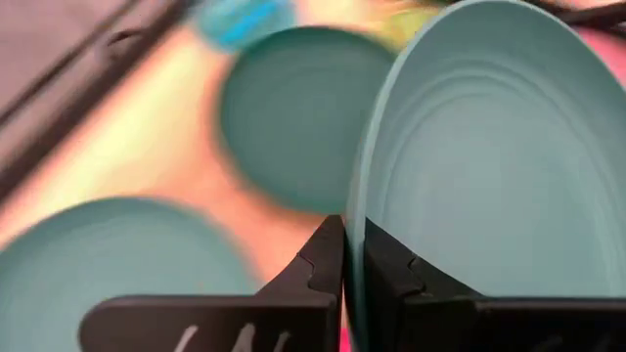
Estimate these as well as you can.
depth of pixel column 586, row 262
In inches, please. roughly 6.4 in
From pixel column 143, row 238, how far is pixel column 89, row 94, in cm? roughly 18.6 cm
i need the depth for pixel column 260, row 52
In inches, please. roughly 15.0 in
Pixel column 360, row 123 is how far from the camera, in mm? roughly 377 mm
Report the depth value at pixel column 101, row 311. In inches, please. roughly 1.4 in
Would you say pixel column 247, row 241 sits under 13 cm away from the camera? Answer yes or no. no
